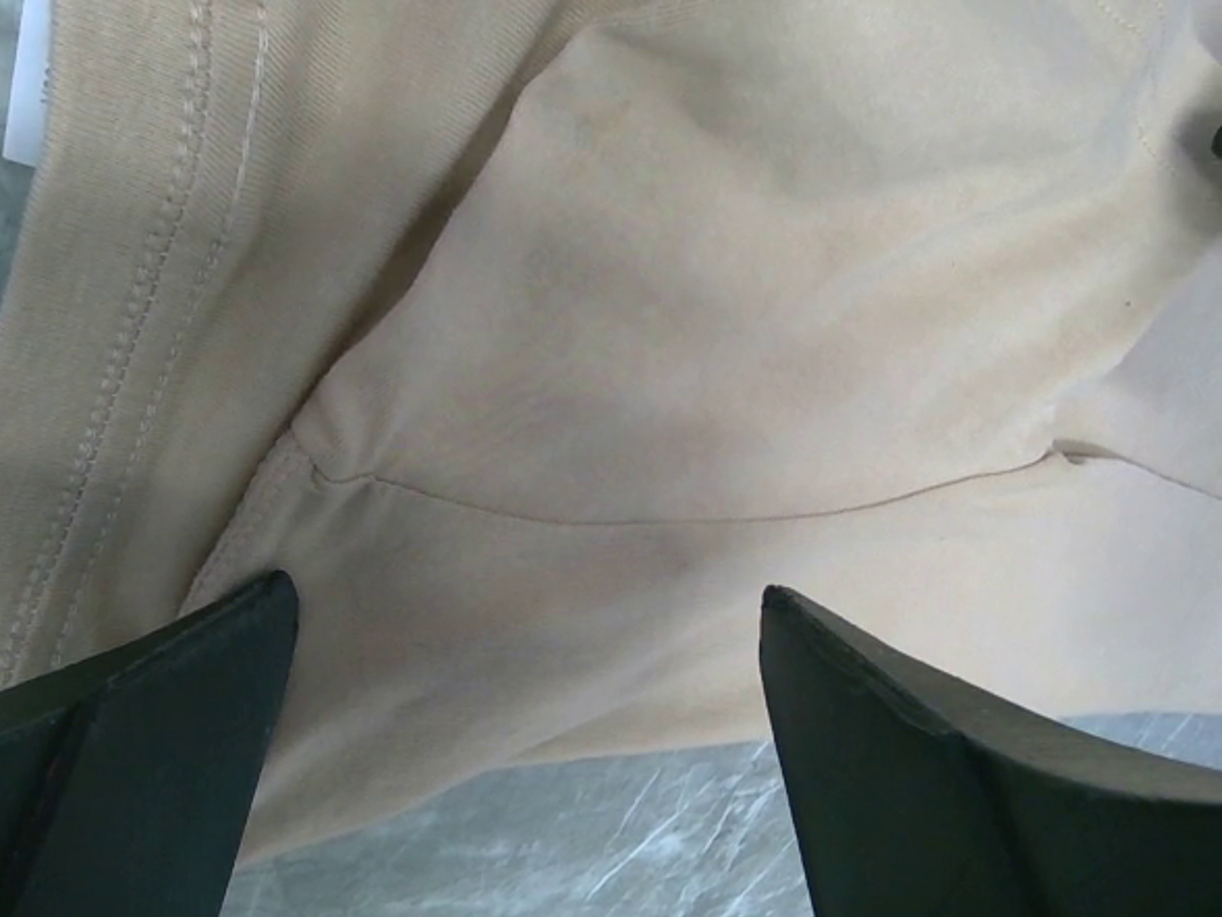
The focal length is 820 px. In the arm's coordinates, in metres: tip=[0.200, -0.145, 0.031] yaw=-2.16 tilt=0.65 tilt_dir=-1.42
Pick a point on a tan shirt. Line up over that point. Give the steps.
Tan shirt: at (725, 312)
Spot straight below the gripper: (473, 546)
Offset right in the image ≈ 0.055 m
Offset up in the image ≈ 0.043 m
Image right, in the arm's axes = (cos(yaw), sin(yaw)) = (cos(-2.16), sin(-2.16)) = (-0.556, -0.831)
Image up, in the arm's axes = (-sin(yaw), cos(yaw)) = (0.831, -0.556)
Move = offset right × image right + offset up × image up = 0.055 × (-0.556, -0.831) + 0.043 × (0.831, -0.556) = (0.005, -0.070) m
New position = tip + move = (0.200, -0.145) + (0.005, -0.070) = (0.205, -0.215) m
Length of the move = √(0.005² + (-0.070)²) = 0.070 m
Lined up before the move (within 0.02 m)? 0.070 ≥ 0.02, so no
